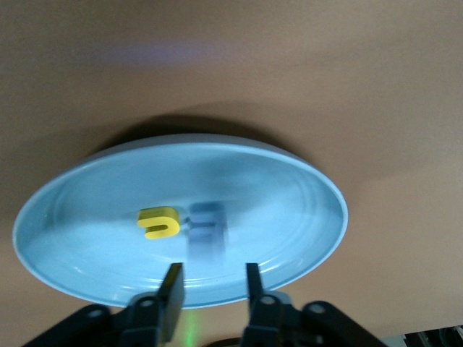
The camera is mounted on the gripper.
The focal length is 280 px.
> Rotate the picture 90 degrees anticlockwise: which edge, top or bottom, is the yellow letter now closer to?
Bottom.
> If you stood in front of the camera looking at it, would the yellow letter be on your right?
Yes.
